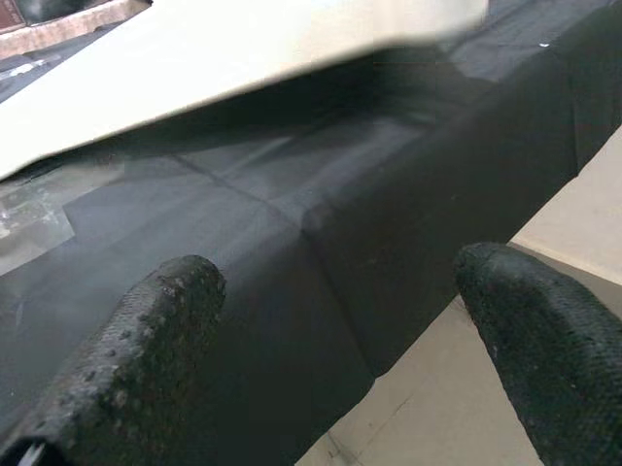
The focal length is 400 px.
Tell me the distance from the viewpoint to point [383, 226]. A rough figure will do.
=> About 8 inches.
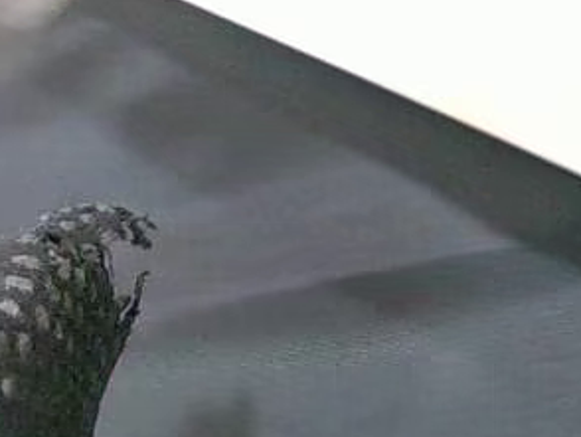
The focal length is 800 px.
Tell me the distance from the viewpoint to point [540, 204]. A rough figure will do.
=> About 5 inches.
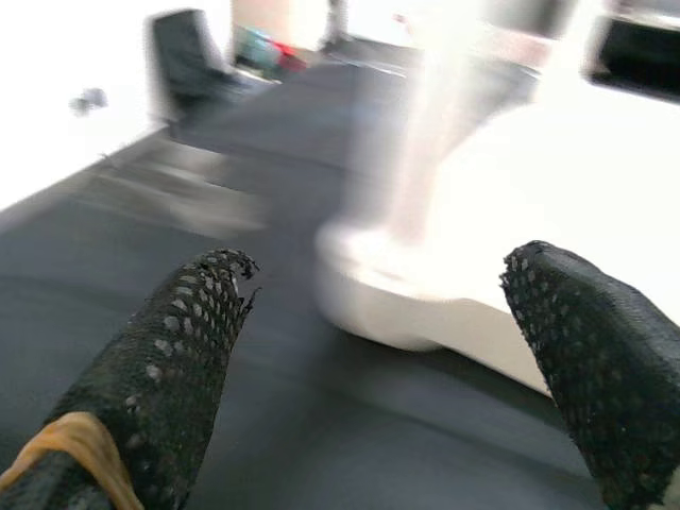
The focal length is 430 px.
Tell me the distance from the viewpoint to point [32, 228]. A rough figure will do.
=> About 10 inches.
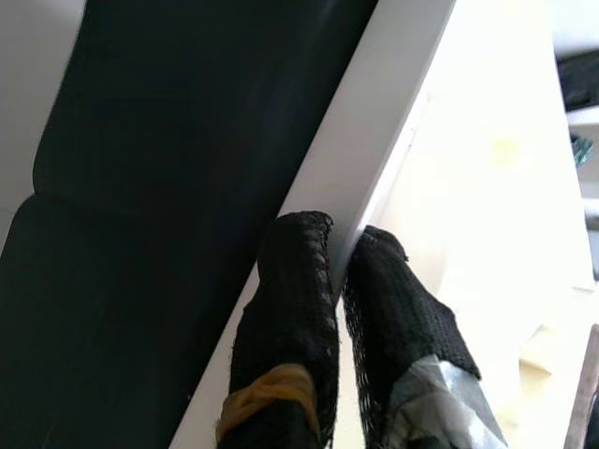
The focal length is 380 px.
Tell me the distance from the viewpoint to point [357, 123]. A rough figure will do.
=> About 4 inches.
